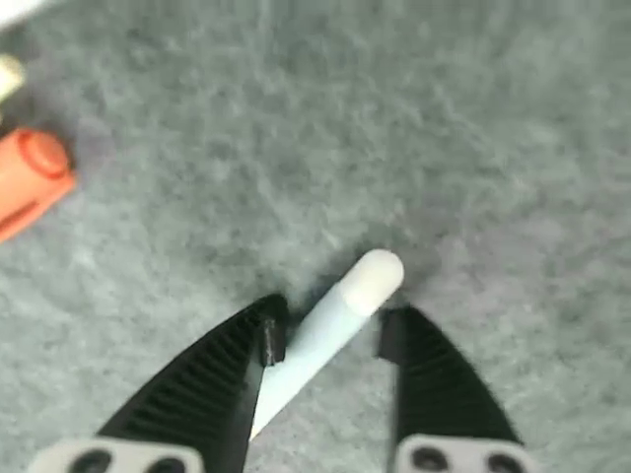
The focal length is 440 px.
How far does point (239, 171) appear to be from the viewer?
0.096 m

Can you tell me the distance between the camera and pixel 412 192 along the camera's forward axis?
0.102 metres

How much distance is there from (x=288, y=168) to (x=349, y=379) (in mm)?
70

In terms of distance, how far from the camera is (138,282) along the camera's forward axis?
0.357 feet

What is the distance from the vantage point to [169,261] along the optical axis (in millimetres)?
106

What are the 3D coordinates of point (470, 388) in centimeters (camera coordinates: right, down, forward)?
(3.0, 3.1, 9.2)

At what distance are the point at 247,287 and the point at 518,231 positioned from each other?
0.225ft

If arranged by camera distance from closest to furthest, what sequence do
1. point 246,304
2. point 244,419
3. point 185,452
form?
point 185,452, point 244,419, point 246,304

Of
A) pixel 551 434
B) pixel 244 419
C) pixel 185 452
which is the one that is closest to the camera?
pixel 185 452

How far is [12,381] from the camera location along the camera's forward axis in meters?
0.123

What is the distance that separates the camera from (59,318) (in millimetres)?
113

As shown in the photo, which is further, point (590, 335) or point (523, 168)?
point (590, 335)

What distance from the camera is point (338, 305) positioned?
0.355 feet

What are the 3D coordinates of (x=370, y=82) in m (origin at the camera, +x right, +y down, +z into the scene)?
(0.009, -0.031, 0.088)

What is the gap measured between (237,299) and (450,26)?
0.256 feet

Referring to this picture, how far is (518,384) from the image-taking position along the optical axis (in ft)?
0.463

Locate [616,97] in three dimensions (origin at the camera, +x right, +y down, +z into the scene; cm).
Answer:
(6.2, -3.0, 9.4)

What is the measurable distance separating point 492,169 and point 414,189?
0.059ft

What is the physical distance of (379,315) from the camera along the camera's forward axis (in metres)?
0.121

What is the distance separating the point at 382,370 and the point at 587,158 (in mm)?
78

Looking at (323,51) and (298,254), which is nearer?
(323,51)

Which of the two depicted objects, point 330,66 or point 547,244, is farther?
point 547,244
